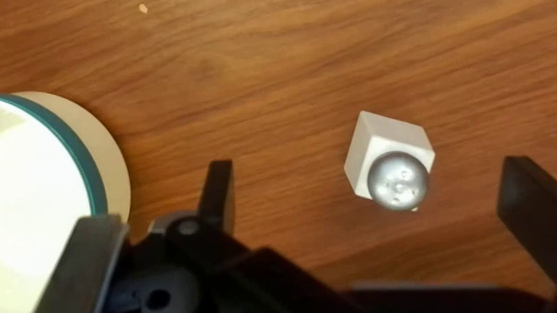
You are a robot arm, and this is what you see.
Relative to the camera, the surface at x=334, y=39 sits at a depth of 275 millimeters.
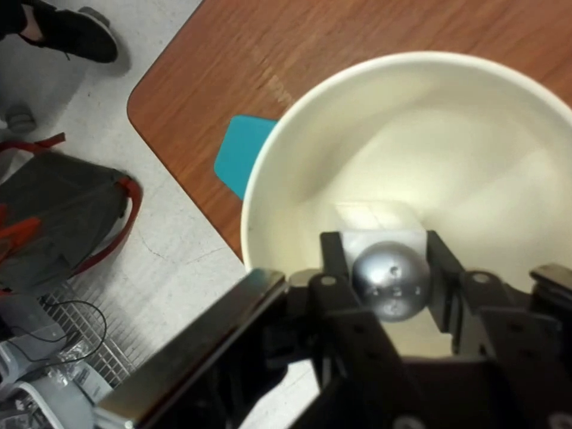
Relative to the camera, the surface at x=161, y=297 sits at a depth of 1166 millimeters.
